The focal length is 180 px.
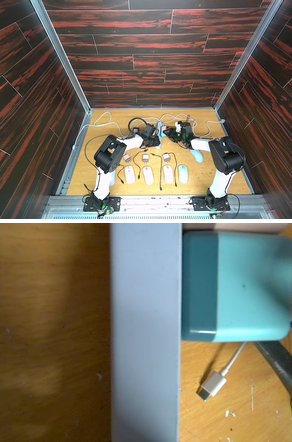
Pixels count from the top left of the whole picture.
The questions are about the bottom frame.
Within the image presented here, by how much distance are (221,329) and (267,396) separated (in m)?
0.187

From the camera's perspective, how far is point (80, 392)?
96 mm

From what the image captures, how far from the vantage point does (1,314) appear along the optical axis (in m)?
0.079

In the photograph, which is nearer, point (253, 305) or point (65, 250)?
point (253, 305)

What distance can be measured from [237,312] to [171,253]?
0.031 metres

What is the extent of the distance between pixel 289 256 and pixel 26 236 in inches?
4.30

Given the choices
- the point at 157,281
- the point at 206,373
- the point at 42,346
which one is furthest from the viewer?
the point at 206,373

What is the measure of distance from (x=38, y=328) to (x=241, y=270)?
8.9 centimetres

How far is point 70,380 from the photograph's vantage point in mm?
93

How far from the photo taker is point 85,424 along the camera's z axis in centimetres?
9.7

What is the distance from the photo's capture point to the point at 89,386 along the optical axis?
99mm

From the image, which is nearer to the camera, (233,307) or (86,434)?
(233,307)

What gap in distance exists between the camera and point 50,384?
8.8 centimetres

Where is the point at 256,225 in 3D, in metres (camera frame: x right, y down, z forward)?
(0.041, -0.037, 0.073)

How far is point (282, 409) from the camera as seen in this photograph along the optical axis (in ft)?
0.745

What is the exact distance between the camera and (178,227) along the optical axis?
6.7 centimetres

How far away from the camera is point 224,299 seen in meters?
0.069

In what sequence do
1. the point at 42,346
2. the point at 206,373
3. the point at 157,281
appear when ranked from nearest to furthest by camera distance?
the point at 157,281, the point at 42,346, the point at 206,373

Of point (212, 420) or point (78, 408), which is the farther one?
point (212, 420)

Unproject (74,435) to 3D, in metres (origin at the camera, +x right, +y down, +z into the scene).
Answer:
(-0.038, 0.052, 0.094)

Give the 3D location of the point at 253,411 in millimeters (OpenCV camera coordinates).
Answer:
(111, 78, 190)

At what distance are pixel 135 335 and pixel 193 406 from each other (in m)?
0.102
